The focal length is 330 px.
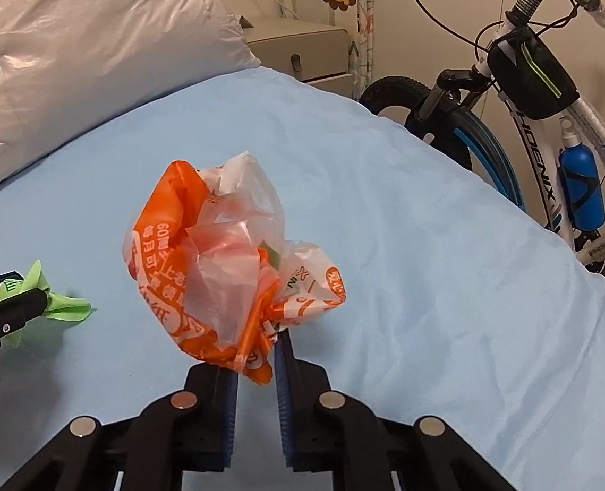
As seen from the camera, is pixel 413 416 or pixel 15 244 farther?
pixel 15 244

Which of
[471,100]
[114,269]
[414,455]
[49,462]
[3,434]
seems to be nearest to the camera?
[49,462]

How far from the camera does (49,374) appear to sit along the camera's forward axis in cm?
14.7

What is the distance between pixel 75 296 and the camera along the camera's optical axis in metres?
0.19

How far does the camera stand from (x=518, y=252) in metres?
0.22

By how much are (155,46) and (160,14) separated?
51 millimetres

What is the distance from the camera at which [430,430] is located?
65mm

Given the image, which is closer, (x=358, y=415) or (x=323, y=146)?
(x=358, y=415)

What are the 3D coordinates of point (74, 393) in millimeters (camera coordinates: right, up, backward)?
(-129, -87, -141)

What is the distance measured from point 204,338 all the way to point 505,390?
0.564 feet

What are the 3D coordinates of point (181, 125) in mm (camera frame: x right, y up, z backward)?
(-136, 142, -344)

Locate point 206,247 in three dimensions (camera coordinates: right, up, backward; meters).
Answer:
(-0.025, 0.000, -0.083)

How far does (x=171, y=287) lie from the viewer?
74 mm

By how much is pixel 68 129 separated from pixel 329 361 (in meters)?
0.41

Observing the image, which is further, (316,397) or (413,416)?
(413,416)

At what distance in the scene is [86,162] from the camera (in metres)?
0.30

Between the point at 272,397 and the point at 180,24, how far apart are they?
458 millimetres

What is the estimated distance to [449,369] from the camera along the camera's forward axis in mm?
162

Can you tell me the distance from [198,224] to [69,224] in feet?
0.76

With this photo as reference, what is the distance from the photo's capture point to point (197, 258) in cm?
8.0

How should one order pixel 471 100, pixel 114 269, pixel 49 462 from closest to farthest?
pixel 49 462 < pixel 114 269 < pixel 471 100

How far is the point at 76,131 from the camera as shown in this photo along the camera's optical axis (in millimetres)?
334

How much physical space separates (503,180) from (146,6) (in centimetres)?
62.1
